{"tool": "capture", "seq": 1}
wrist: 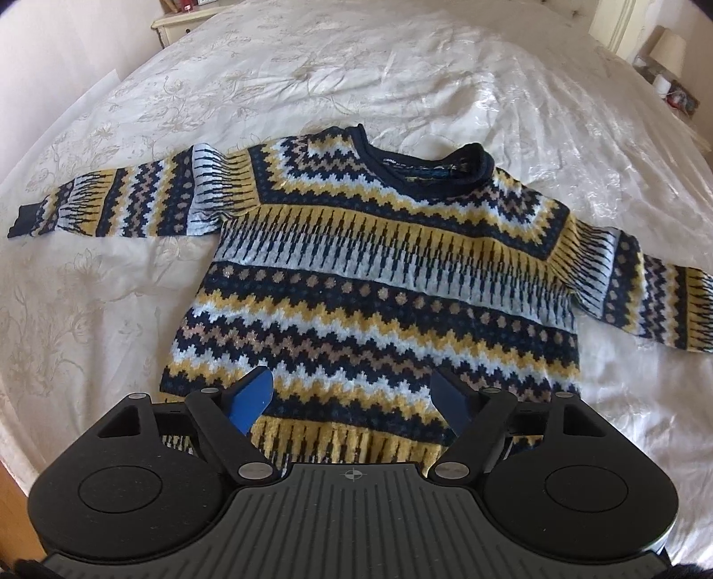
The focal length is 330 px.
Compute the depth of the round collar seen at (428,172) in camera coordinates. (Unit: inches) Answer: around 14.6 inches
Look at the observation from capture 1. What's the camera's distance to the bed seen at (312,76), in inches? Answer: around 18.4 inches
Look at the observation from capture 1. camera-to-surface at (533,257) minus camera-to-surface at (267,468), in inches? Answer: around 10.3 inches
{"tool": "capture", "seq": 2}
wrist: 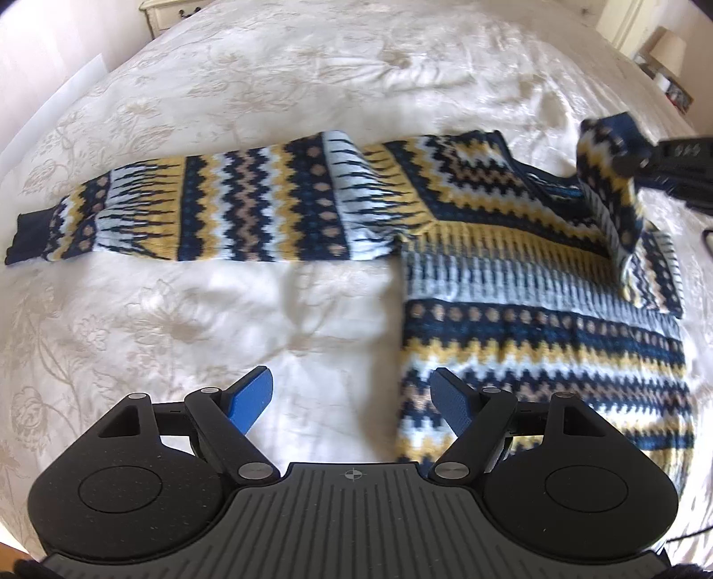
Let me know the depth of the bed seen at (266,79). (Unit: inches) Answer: around 13.7 inches
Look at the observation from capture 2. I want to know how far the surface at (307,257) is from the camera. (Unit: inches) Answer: around 10.0 inches
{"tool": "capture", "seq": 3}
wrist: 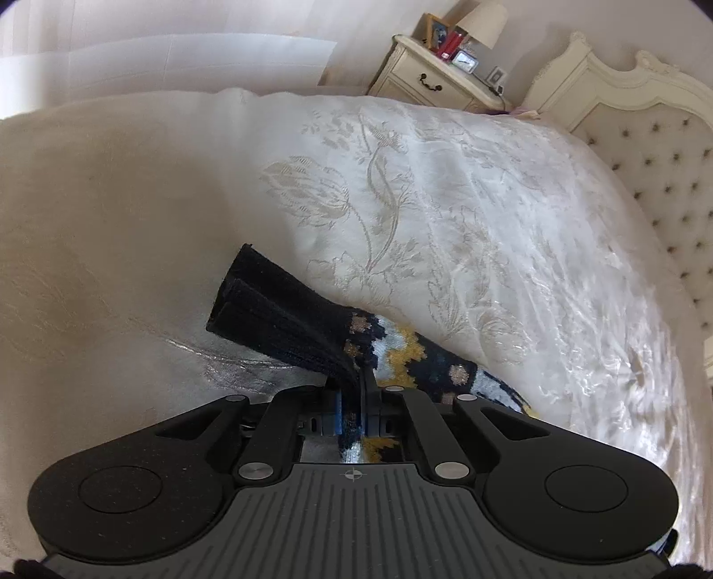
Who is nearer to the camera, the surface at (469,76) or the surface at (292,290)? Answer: the surface at (292,290)
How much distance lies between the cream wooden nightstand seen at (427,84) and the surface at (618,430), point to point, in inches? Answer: around 52.4 inches
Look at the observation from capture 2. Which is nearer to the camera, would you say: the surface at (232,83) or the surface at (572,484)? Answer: the surface at (572,484)
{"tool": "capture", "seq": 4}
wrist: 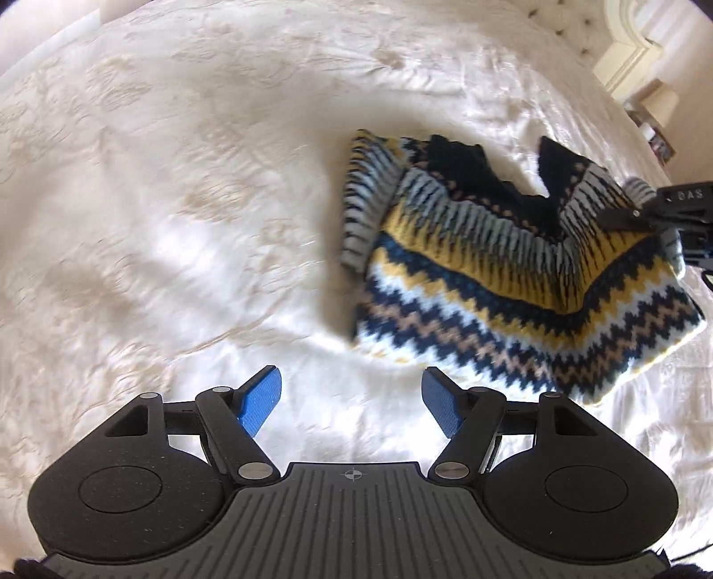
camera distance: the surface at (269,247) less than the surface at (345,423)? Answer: no
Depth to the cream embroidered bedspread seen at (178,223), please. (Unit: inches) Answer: around 8.7 inches
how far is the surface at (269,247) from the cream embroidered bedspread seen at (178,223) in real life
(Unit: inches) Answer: around 2.9 inches
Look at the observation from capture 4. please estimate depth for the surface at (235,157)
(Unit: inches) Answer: around 10.2 inches
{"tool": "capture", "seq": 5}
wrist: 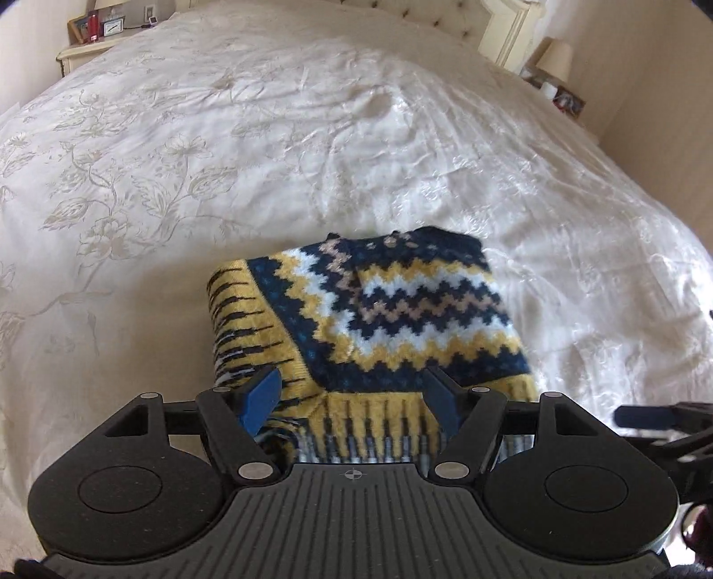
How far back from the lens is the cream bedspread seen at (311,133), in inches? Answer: around 15.8 inches
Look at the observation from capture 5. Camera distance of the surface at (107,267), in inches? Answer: around 8.6 inches
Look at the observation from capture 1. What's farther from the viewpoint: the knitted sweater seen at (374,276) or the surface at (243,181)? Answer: the surface at (243,181)
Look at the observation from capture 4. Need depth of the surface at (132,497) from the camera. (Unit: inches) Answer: around 1.8 inches
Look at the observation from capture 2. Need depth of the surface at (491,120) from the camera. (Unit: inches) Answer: around 14.3 inches
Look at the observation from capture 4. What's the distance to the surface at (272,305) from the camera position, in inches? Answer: around 8.6 inches
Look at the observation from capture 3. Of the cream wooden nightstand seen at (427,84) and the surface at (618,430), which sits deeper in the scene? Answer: the cream wooden nightstand seen at (427,84)
